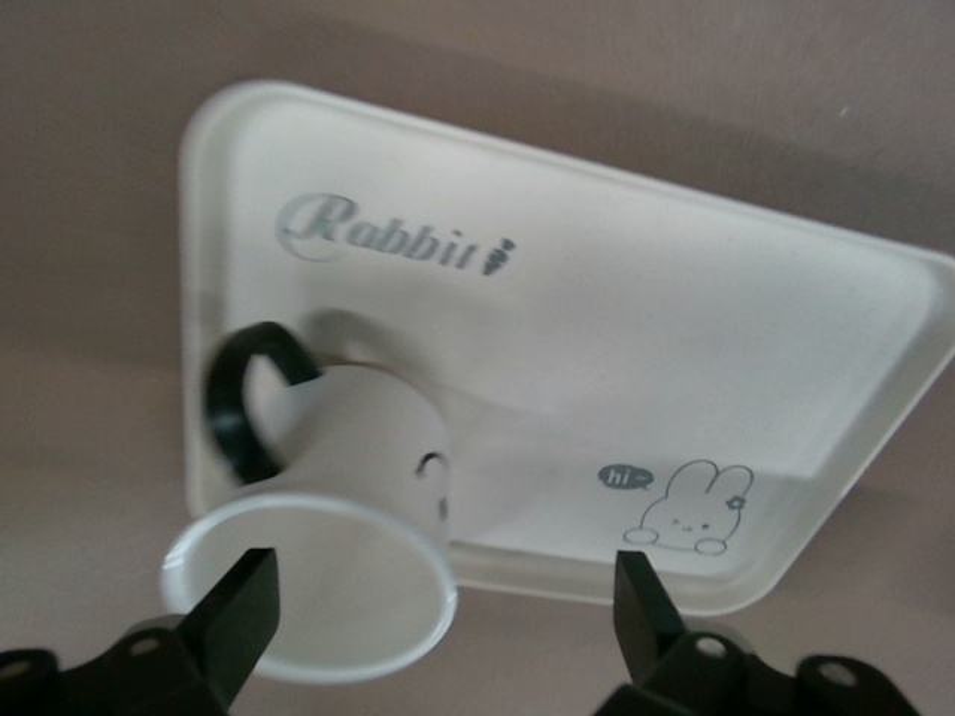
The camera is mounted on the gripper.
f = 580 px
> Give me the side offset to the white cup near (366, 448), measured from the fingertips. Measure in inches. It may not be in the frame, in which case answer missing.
1.2 inches left
